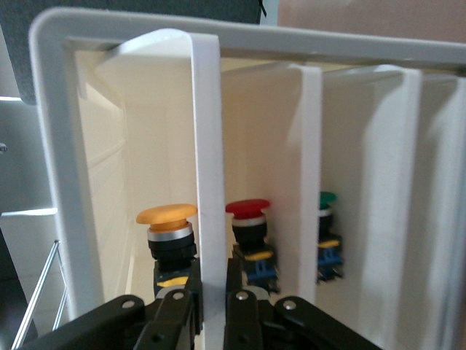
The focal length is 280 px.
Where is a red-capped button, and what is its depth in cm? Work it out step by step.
Location: (243, 209)
Endpoints: (247, 200), (248, 218)
Span in the image = sqrt((248 - 247)^2 + (218 - 200)^2) = 18 px
Physical span ≈ 1.5 cm
Distance = focal length * physical span / span in the image = 280 * 1.5 / 18 = 23.3 cm
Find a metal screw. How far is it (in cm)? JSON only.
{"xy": [290, 305], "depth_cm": 11.0}
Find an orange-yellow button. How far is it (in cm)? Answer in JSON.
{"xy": [165, 218], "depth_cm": 19.5}
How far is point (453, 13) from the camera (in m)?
0.235
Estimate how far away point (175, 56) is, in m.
0.133
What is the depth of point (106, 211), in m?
0.192
